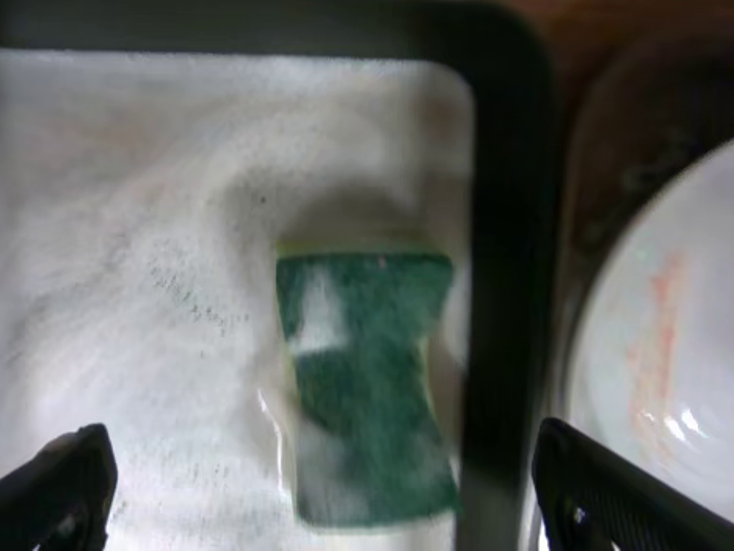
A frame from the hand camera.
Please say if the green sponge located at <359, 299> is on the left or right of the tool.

right

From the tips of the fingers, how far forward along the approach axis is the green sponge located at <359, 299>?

About 6.0 centimeters, forward only.

